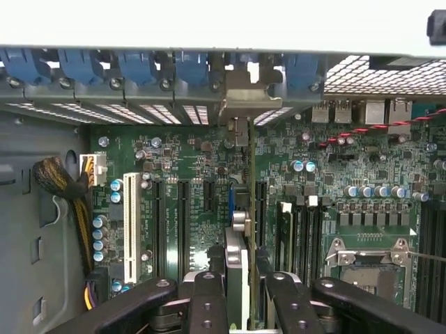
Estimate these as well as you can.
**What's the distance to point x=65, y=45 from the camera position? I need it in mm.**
71

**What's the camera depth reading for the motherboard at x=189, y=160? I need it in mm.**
222

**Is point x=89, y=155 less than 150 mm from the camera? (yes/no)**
no

